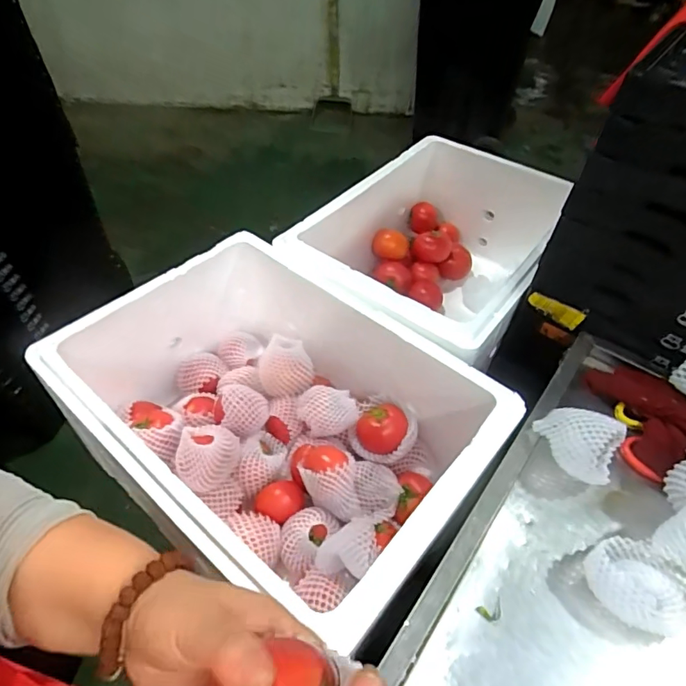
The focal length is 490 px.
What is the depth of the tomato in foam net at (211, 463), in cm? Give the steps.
Edges: (207, 425), (206, 493)
Real size ~ 9.0 cm
Apparent size = sqrt((207 - 206)**2 + (493 - 425)**2) = 68 px
Distance from the camera = focal length * real size / apparent size = 490 * 9.0 / 68 = 64.9 cm
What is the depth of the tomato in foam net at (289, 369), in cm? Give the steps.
Edges: (279, 333), (279, 397)
Real size ~ 9.8 cm
Apparent size = 397 - 333 = 64 px
Distance from the camera = focal length * real size / apparent size = 490 * 9.8 / 64 = 75.0 cm
